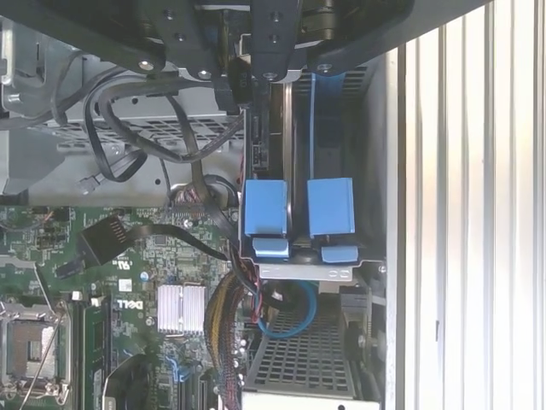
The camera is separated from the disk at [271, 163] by 16.8 cm.
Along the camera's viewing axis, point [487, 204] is 29.4 cm out.
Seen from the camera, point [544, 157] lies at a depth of 28.6 cm.
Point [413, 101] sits 30.4 cm from the camera.
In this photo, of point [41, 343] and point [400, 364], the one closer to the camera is point [400, 364].
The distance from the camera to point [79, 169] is 33.5 cm.
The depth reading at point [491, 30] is 29.5 cm.
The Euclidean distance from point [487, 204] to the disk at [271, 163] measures 23.0 cm.
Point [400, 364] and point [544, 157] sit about 25.3 cm from each other.
